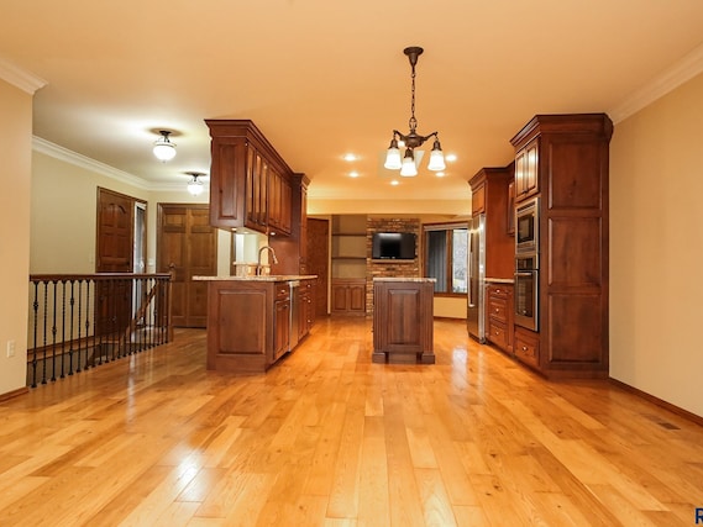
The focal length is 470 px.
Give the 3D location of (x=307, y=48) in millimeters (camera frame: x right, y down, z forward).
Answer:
(-307, -1483, 3272)

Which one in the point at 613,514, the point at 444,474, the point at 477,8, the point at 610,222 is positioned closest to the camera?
the point at 613,514

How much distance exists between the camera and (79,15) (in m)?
2.89

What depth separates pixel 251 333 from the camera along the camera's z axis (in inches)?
180

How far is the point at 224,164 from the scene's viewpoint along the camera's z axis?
4891 millimetres

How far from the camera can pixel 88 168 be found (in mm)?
6626

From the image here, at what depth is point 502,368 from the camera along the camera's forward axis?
4920 mm

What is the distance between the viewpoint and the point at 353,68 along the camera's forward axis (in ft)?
11.7

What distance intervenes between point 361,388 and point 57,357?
396cm

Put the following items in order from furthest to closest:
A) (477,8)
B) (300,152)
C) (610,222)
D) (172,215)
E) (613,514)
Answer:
1. (172,215)
2. (300,152)
3. (610,222)
4. (477,8)
5. (613,514)

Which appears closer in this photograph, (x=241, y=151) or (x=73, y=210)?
(x=241, y=151)

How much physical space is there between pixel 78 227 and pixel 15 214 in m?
3.00

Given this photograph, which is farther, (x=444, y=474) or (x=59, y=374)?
(x=59, y=374)

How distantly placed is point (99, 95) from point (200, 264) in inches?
170

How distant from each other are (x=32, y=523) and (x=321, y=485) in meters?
1.11

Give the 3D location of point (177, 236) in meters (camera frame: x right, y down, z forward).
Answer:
(-3.02, -0.47, 8.22)

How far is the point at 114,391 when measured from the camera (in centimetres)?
380

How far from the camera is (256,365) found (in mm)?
4561

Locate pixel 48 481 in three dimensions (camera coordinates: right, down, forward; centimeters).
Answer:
(-136, 98, 213)

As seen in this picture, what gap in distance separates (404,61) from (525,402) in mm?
2697

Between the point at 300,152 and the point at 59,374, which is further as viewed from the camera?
the point at 300,152

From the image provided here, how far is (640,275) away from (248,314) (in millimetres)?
3482

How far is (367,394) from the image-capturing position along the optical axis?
3778 mm
